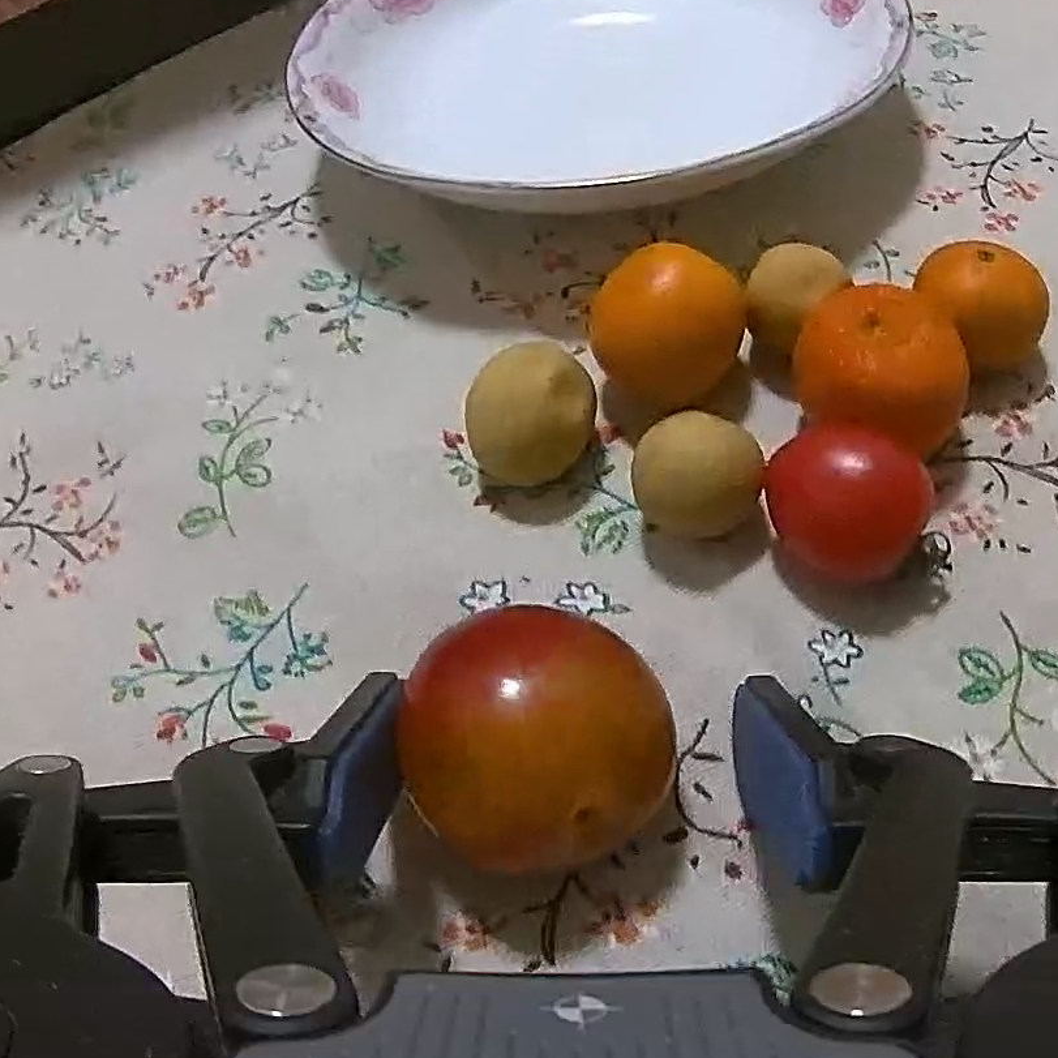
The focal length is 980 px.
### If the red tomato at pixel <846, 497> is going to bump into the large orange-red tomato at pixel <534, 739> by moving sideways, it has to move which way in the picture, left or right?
Left.

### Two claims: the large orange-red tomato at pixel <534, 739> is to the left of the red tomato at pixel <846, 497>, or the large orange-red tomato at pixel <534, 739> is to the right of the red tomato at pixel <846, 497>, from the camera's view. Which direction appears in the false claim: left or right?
Right.

